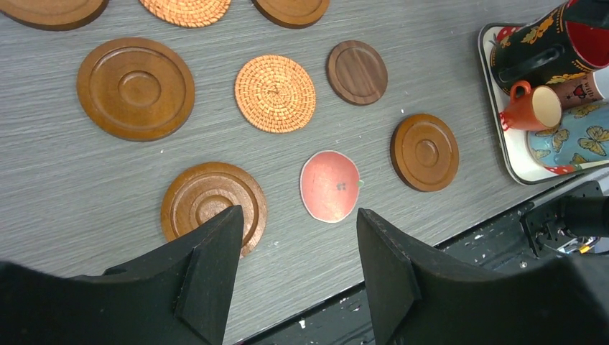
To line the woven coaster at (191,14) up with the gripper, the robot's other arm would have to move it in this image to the right.
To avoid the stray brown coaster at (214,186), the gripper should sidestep right.
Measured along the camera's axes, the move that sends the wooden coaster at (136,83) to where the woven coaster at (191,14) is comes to 0.05 m to the right, 0.09 m up and 0.03 m forward.
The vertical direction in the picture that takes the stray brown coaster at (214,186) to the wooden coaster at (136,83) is up.
